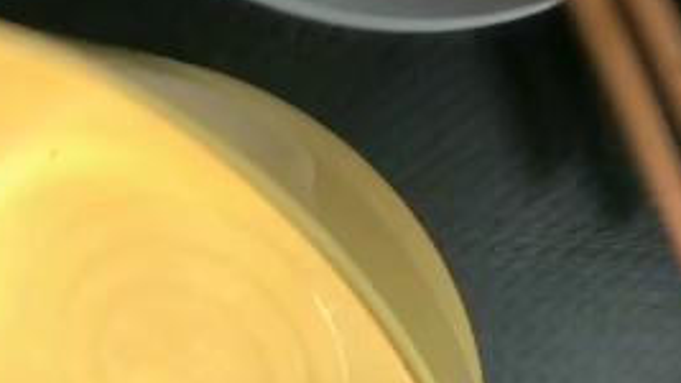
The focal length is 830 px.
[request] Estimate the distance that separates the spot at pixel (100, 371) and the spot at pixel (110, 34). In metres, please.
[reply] Roughly 0.077 metres
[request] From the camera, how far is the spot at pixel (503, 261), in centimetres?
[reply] Roughly 20.8 centimetres
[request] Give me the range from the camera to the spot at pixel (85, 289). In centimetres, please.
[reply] Roughly 14.3 centimetres
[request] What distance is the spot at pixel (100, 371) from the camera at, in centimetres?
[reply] Roughly 14.5 centimetres
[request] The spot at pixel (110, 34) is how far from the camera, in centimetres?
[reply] Roughly 18.9 centimetres
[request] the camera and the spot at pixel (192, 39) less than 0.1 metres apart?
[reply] No
